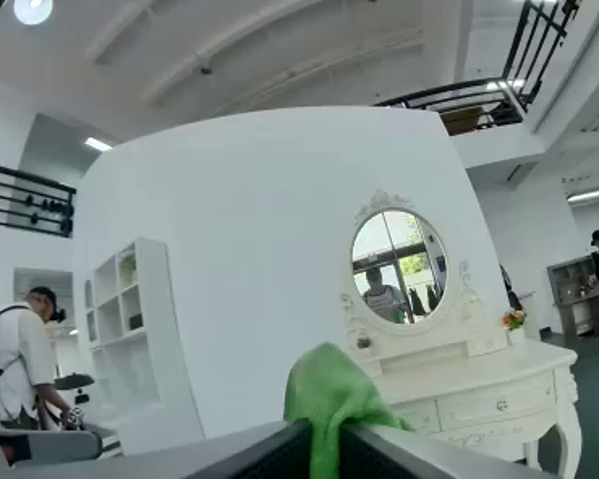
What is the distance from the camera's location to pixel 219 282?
4.954 feet

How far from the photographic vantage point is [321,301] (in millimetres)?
1218

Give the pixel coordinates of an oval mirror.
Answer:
[395,266]

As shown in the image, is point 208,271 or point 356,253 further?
point 208,271

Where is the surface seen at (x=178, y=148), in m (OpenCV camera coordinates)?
(-1.025, -0.805, 2.036)

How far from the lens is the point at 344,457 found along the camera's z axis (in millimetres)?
75

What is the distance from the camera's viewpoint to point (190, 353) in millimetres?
1483

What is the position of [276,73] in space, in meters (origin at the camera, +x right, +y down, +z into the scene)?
(-0.514, -3.304, 4.639)

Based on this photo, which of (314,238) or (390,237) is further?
(314,238)

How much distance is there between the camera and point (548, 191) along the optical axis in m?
3.030

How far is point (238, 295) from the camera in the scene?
56.28 inches

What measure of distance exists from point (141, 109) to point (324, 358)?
6.293 metres

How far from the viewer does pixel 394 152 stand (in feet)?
4.195

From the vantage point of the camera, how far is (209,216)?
5.498 feet

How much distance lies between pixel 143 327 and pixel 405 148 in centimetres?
188.4

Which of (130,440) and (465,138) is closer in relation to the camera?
(130,440)

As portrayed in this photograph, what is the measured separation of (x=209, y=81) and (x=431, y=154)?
16.426ft

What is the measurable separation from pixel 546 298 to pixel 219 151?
186.61 inches
